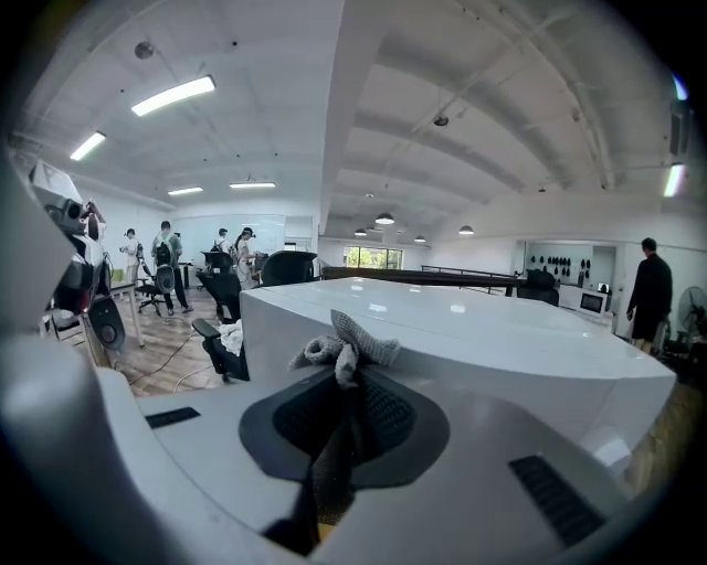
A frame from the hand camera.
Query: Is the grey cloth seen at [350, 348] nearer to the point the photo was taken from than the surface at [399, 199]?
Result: yes
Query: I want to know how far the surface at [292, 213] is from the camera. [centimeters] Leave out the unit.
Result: 492.7
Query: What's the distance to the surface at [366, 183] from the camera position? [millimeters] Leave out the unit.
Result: 4712
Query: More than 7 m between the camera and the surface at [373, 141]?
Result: no
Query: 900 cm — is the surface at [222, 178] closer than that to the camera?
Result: yes
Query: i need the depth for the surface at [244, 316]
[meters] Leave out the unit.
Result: 0.194
